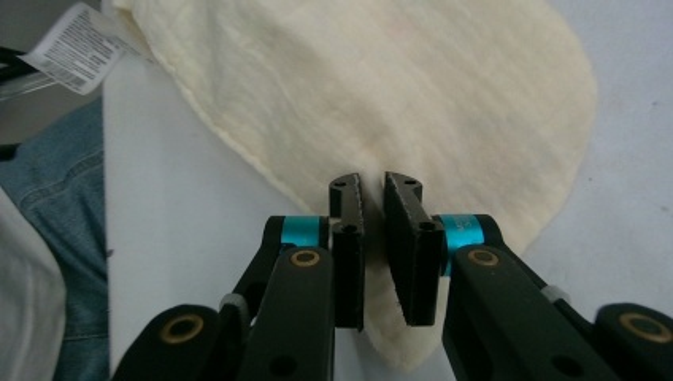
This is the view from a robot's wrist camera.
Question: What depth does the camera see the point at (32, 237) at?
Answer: Roughly 24.3 centimetres.

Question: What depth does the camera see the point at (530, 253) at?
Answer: Roughly 11.3 centimetres.

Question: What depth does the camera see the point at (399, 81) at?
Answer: Roughly 13.6 centimetres.

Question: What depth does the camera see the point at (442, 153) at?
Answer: Roughly 11.6 centimetres.

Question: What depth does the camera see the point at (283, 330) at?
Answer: Roughly 5.1 centimetres.

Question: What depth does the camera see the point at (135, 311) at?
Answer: Roughly 12.6 centimetres.

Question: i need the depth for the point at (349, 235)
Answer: It's roughly 7.5 centimetres from the lens.

